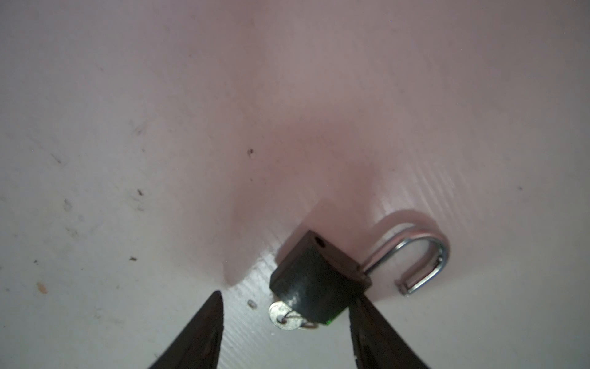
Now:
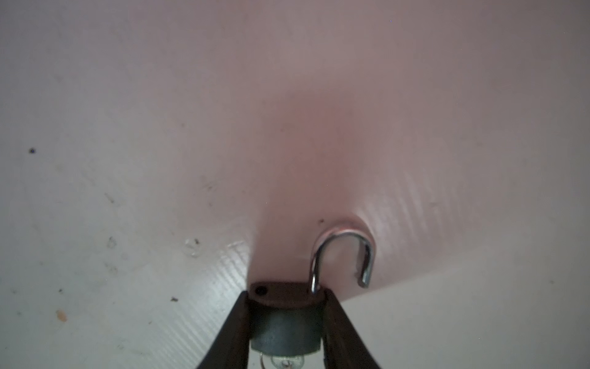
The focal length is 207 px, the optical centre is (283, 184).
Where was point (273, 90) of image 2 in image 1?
[173, 15]
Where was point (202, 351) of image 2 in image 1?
[170, 313]
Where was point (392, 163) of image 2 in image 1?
[307, 75]
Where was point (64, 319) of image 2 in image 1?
[44, 291]
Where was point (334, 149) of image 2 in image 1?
[246, 69]
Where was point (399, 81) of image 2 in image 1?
out of view
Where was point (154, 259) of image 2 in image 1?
[107, 217]
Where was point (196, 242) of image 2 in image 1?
[140, 193]
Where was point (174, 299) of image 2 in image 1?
[133, 258]
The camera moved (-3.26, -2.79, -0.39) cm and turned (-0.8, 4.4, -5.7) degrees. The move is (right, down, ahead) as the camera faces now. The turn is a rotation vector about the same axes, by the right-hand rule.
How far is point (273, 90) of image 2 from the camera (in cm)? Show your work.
Match in image 1: (173, 15)
Lens distortion: small, but non-square pixels can throw off triangulation
Estimated depth ≈ 6.9 cm
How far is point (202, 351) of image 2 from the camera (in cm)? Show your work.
Match in image 1: (170, 313)
Lens distortion: small, but non-square pixels can throw off triangulation
Estimated depth ≈ 11.5 cm
